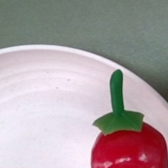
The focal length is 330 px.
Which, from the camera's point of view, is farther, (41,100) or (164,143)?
(41,100)

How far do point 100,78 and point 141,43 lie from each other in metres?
0.04

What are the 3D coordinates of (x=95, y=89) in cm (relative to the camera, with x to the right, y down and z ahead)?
(0.8, 0.4, 21.2)

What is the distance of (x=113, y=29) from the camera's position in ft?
0.71

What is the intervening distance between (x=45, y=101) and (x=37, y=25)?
5.0 cm

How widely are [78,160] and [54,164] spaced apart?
0.053 feet

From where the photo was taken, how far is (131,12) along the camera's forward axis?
0.701 ft

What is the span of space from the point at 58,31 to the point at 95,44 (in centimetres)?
2.6

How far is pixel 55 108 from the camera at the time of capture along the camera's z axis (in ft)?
0.73

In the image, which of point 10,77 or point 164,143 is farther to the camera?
point 10,77

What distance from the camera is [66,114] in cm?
22.1

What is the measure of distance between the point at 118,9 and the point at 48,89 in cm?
6.9

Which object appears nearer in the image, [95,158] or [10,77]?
[95,158]

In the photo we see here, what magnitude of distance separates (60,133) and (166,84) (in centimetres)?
7.6

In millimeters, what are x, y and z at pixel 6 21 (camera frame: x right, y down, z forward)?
(-50, -41, 235)

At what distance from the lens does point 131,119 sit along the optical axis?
0.445 ft

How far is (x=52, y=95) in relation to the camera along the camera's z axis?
0.22 meters

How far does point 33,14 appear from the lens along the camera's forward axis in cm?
23.0

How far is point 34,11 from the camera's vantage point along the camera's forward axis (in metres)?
0.23

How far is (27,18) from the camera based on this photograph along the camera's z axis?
0.757 feet

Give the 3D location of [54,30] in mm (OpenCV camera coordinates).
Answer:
(-18, -35, 226)
